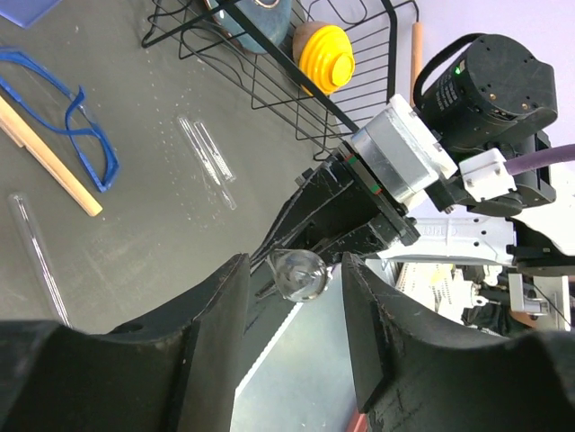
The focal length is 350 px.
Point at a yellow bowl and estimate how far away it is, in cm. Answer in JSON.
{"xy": [326, 54], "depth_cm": 60.5}
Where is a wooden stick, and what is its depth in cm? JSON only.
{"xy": [50, 153], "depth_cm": 32.4}
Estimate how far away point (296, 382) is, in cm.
62.7
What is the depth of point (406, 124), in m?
0.164
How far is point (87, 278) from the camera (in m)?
0.360
